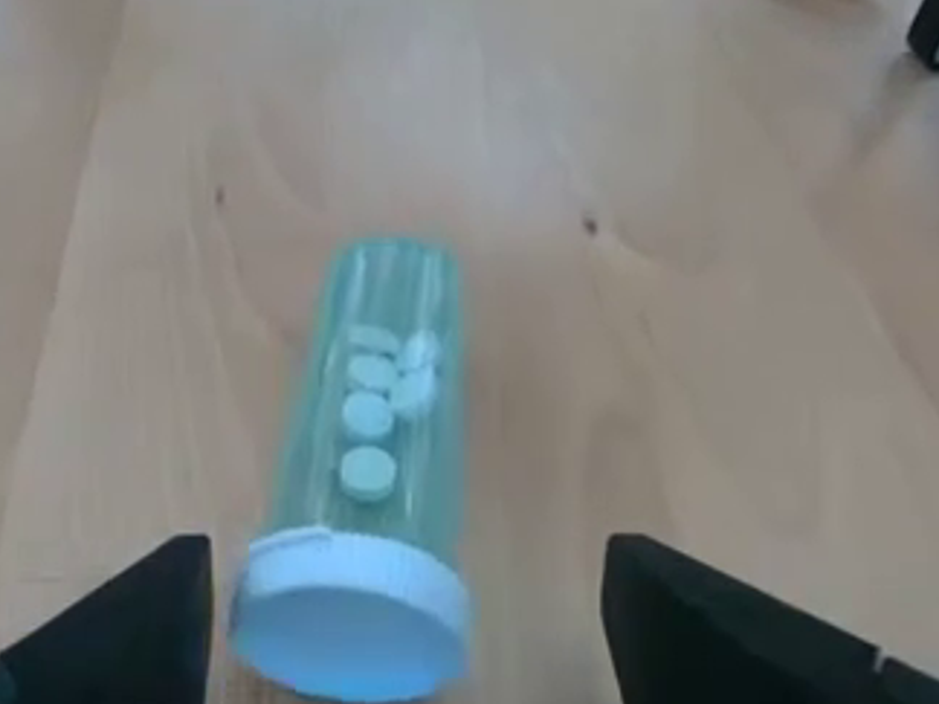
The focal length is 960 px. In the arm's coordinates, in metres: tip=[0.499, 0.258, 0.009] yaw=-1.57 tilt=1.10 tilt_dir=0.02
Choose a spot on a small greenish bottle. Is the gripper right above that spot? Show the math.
Small greenish bottle: at (352, 604)
Going straight down, the gripper lands at: (434, 576)
Error right in the picture ≈ -0.009 m
Error up in the picture ≈ -0.007 m
Picture right, in the arm's axes = (cos(yaw), sin(yaw)) = (cos(-1.57), sin(-1.57)) = (0.001, -1.000)
Picture up, in the arm's axes = (-sin(yaw), cos(yaw)) = (1.000, 0.001)
Move = error right × picture right + error up × picture up = -0.009 × (0.001, -1.000) + (-0.007) × (1.000, 0.001) = (-0.007, 0.009) m
Goal = tip + move = (0.499, 0.258) + (-0.007, 0.009) = (0.492, 0.267) m
Distance to move = √((-0.007)² + 0.009²) = 0.011 m
Lined up (within 0.02 m)? 0.011 < 0.02, so yes
